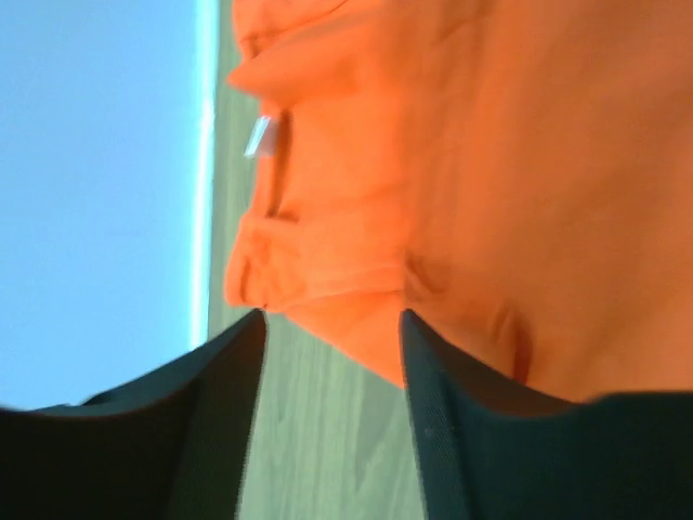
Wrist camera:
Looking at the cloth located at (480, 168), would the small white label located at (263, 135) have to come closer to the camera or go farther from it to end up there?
closer
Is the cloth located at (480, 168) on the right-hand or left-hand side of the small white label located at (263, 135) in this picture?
right
